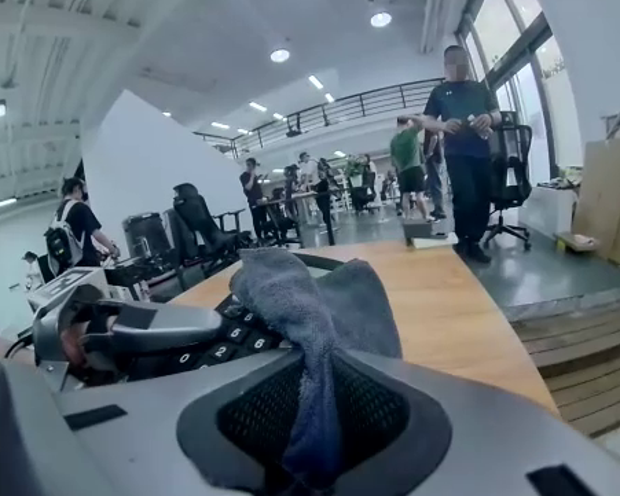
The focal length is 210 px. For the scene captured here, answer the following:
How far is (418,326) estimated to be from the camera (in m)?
0.341

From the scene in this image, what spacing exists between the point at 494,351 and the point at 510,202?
197.2 centimetres

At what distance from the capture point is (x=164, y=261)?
156.6cm

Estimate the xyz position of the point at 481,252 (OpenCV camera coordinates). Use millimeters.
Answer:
(1572, 35, 1564)

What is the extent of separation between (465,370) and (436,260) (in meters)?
0.430

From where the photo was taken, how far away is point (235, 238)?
7.728 ft

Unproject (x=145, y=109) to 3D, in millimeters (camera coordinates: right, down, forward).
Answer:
(-3055, -2548, 2836)

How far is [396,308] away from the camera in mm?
413

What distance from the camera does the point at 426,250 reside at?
681 mm

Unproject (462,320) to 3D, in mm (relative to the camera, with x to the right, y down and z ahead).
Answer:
(280, 134, 316)

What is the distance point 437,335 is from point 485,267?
62.00 inches

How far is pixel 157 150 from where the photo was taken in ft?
10.192

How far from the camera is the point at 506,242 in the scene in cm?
160.5

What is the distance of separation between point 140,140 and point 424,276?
433.7 centimetres

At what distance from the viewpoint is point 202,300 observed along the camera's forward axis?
669 millimetres

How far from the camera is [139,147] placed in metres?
2.735
